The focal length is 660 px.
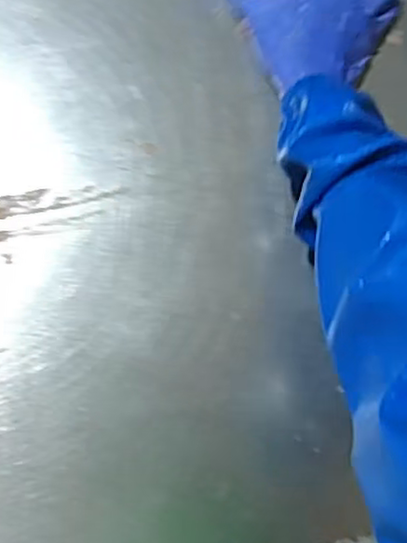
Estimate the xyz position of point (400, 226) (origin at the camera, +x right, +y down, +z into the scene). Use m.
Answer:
(0.110, -0.025, 0.376)

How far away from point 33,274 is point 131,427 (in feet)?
0.456

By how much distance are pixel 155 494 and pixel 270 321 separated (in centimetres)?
15.8

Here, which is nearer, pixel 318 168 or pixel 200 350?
pixel 318 168

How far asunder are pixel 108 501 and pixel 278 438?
13.8 centimetres

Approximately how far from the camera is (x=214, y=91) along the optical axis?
54.3 centimetres

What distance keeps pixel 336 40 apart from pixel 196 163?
0.143 metres

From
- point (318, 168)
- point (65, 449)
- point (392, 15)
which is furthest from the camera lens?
point (392, 15)

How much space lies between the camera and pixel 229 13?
1.788 ft

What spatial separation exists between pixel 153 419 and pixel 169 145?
0.715 ft

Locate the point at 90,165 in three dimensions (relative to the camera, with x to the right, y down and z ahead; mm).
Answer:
(-91, -86, 528)

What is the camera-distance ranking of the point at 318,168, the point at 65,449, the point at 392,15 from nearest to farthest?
the point at 318,168 → the point at 65,449 → the point at 392,15

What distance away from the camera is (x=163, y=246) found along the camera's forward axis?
512 mm

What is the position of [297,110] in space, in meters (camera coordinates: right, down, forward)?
(0.066, -0.113, 0.464)

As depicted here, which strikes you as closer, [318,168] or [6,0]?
[318,168]

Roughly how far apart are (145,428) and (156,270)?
0.399 feet

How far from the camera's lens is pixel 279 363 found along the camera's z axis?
1.719 ft

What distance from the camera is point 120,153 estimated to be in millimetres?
533

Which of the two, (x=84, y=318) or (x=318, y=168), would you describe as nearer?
(x=318, y=168)

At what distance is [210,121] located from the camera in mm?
540

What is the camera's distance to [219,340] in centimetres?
51.8

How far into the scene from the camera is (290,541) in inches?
19.79

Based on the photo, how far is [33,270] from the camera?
50.4 cm
